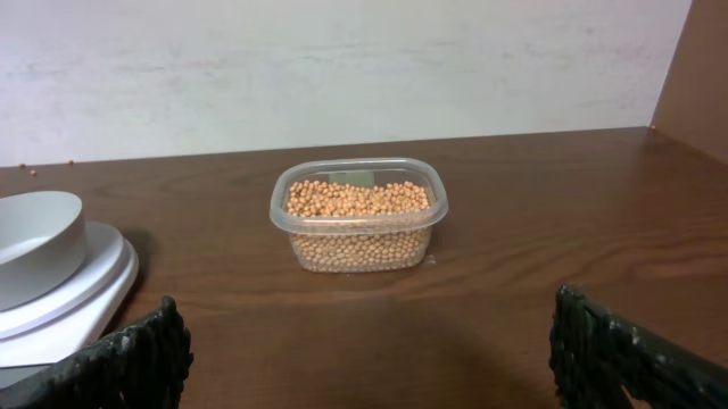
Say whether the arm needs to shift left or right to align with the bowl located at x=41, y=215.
left
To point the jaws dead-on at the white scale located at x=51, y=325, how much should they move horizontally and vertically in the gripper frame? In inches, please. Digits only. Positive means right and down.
-9.3, 5.2
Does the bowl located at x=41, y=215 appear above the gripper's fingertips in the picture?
yes
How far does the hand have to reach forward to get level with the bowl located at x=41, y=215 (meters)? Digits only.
0.226
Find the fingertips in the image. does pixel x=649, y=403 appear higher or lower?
lower
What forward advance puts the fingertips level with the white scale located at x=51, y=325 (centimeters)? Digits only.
14.2
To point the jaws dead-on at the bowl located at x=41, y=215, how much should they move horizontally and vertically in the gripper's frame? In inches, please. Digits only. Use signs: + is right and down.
-11.6, 3.1
